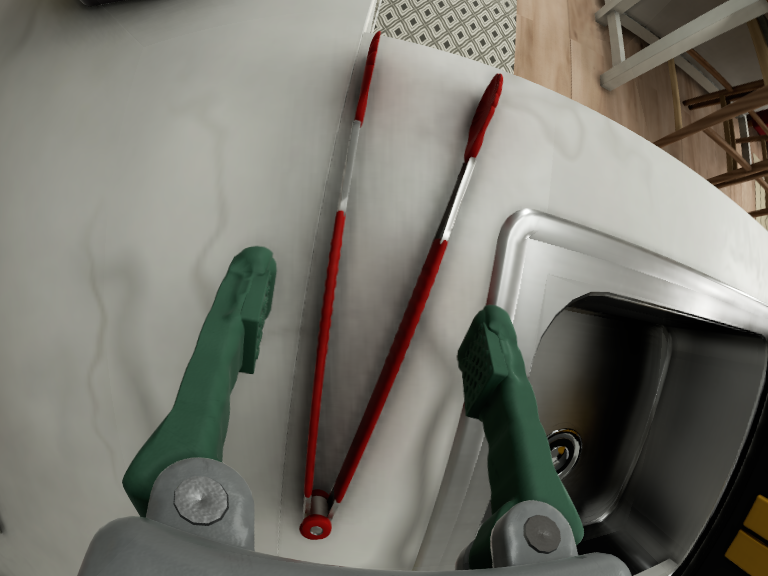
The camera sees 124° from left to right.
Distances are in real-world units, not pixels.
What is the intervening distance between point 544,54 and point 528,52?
0.079 metres

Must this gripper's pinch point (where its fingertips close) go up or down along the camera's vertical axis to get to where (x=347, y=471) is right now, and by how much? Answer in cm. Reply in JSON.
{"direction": "down", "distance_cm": 8.3}

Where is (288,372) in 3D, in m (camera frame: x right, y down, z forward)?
(-0.050, 0.044, 0.177)

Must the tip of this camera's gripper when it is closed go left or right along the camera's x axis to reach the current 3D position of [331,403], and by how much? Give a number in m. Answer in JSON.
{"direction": "left", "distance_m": 0.024}

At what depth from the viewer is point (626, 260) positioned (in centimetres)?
19.8

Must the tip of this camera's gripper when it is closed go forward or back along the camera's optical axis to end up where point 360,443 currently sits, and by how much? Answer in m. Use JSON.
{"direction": "forward", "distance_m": 0.026}

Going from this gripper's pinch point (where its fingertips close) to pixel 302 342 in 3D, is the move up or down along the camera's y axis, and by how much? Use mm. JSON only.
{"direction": "down", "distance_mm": 19}

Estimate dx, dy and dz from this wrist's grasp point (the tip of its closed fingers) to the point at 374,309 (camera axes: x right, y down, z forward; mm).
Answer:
(-1, 2, 45)

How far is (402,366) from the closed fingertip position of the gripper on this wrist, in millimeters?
61

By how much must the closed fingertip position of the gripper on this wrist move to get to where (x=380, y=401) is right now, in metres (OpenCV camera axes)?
(0.002, 0.044, 0.024)

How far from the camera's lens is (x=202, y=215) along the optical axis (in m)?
0.165

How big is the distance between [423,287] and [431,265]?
0.011 meters

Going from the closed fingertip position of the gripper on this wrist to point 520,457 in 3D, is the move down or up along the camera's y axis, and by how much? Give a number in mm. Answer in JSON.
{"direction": "down", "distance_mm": 34}

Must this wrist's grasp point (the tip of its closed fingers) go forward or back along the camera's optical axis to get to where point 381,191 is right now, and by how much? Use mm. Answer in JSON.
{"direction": "forward", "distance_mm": 41}

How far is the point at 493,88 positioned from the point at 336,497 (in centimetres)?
23.2

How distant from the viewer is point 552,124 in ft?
0.613

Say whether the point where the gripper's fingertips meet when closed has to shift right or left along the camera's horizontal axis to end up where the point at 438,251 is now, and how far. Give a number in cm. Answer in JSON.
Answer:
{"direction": "right", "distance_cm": 2.9}

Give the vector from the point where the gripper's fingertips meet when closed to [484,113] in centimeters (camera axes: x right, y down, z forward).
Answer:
(5.7, -10.1, 3.2)

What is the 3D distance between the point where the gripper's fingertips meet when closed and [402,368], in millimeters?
62

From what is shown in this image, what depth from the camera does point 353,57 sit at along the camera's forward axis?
168 millimetres
